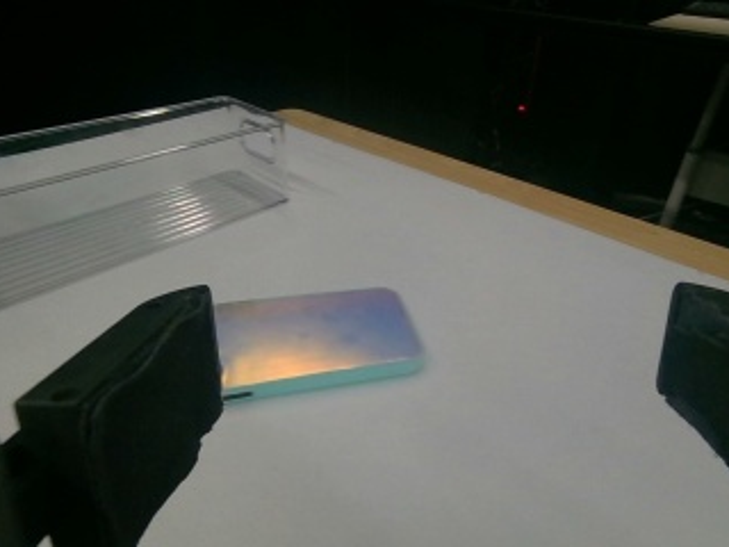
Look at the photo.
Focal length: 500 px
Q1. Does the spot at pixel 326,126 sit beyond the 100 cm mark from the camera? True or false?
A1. false

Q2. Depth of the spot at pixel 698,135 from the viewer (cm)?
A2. 135.4 cm

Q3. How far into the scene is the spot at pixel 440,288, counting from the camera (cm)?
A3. 34.3 cm

